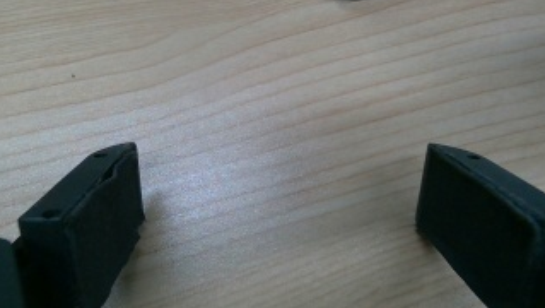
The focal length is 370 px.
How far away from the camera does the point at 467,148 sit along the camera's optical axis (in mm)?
120

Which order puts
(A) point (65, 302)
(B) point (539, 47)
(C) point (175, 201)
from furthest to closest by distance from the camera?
(B) point (539, 47) → (C) point (175, 201) → (A) point (65, 302)

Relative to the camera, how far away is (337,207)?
10.8 centimetres

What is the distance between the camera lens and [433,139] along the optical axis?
4.74 inches

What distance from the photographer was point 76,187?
6.7 centimetres

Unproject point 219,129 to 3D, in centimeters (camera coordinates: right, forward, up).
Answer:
(-1.7, 11.7, 0.8)

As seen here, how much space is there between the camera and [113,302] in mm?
92

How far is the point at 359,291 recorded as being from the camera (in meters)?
0.098

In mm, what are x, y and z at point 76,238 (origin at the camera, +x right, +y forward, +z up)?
(-33, 60, -14)

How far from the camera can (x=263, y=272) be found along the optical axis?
9.8 centimetres

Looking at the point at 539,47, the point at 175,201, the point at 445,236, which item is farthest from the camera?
the point at 539,47

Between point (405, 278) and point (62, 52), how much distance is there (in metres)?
0.133

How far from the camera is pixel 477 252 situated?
0.076 meters

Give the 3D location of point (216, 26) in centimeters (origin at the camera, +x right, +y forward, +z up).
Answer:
(-2.1, 13.7, 4.8)

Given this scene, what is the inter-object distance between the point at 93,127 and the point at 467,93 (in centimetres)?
12.4

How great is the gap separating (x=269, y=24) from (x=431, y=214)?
88 mm

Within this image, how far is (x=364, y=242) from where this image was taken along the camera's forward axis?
104 millimetres

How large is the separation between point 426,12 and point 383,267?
10.1cm

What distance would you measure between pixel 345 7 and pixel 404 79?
0.038 meters

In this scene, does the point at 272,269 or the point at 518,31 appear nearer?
the point at 272,269

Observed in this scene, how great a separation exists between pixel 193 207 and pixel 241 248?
0.059 feet

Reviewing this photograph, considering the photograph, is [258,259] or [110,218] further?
[258,259]
